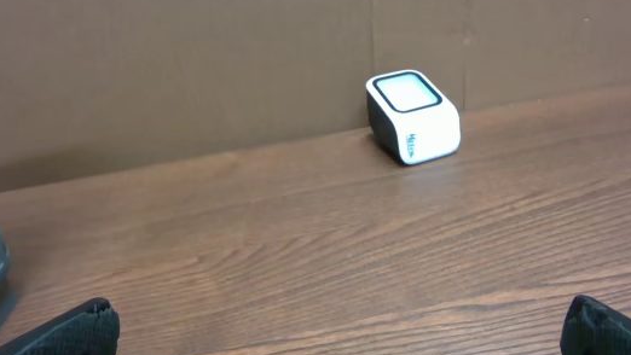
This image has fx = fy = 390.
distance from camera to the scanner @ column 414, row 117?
~0.485 metres

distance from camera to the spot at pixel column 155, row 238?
~0.439 metres

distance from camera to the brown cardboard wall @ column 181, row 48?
~0.564 metres

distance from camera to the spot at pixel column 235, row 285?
~0.356 metres

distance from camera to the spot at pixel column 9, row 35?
~0.538 metres

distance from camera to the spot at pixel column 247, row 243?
~0.408 metres

